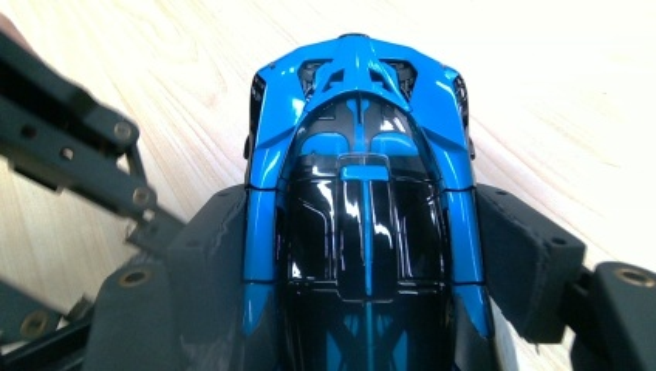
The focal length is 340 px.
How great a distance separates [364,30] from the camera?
10.57 inches

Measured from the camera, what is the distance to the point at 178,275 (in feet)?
0.206

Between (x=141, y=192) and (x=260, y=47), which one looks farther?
(x=260, y=47)

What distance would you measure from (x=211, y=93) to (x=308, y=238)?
200 millimetres

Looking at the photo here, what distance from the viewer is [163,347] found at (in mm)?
47

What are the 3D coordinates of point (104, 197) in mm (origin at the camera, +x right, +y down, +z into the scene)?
(-73, 4, 109)

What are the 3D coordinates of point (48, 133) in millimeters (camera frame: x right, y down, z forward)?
(-80, -15, 95)

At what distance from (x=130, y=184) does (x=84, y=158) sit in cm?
1.6

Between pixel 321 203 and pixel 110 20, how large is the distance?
1.081 feet

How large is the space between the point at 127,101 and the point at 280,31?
0.130 meters

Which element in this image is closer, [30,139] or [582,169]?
[30,139]

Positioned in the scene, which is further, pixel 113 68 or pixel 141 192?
pixel 113 68

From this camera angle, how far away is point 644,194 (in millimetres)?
184

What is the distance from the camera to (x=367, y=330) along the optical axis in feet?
0.250

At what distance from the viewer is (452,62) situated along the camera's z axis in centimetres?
24.4

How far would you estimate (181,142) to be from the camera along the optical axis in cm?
22.5

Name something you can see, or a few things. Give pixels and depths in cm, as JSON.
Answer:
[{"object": "blue toy car", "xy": [359, 169], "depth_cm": 8.1}]

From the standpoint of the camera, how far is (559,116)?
0.214 metres
